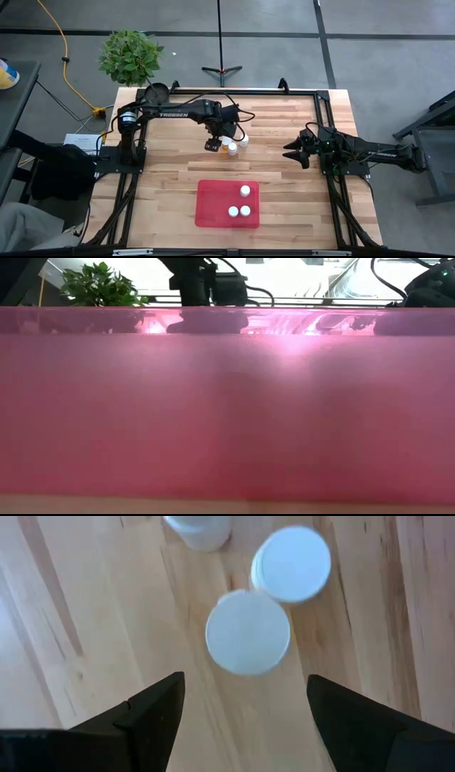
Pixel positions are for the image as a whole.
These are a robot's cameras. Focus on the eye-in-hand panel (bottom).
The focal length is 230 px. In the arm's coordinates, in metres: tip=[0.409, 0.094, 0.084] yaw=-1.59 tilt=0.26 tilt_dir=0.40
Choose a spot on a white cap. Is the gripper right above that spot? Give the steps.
White cap: pixel (247, 632)
Spot straight below the gripper: (250, 678)
Offset right in the picture ≈ -0.001 m
Offset up in the picture ≈ 0.024 m
Picture right, in the arm's axes = (cos(yaw), sin(yaw)) = (cos(-1.59), sin(-1.59)) = (-0.019, -1.000)
Picture up, in the arm's axes = (-sin(yaw), cos(yaw)) = (1.000, -0.019)
Move = offset right × picture right + offset up × picture up = -0.001 × (-0.019, -1.000) + 0.024 × (1.000, -0.019) = (0.024, 0.001) m
New position = tip + move = (0.409, 0.094) + (0.024, 0.001) = (0.433, 0.095) m
Distance to move = √(0.024² + 0.001²) = 0.024 m
Lined up (within 0.02 m)? 0.024 ≥ 0.02, so no
